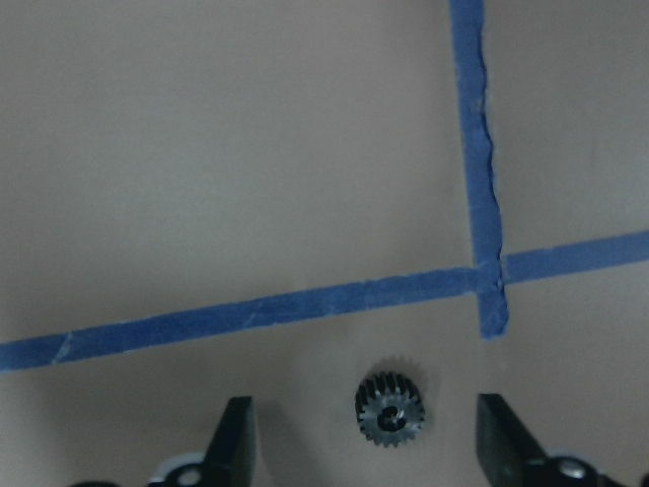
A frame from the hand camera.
What is the current distance between the fingertips and the small black bearing gear located at x=390, y=411? Use centimeters. Digits only.
=> 1.0
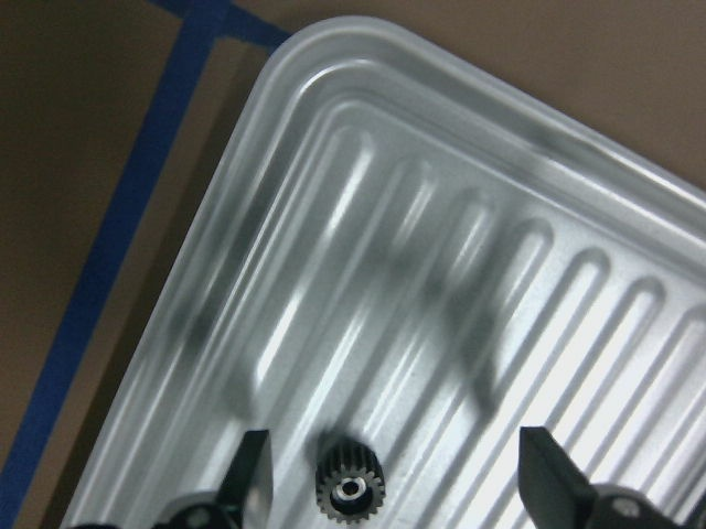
What is the current distance between the fingertips and the ribbed silver tray located at x=332, y=66? Use centimeters. Digits only.
=> 11.7
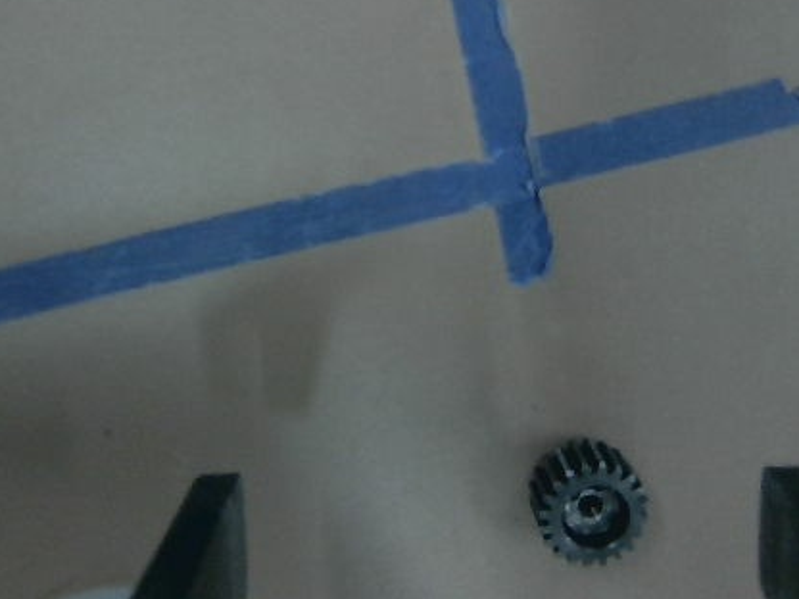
What is the current distance between the fingertips and the bearing gear located at x=592, y=500? Use centimeters. Digits only.
=> 2.7
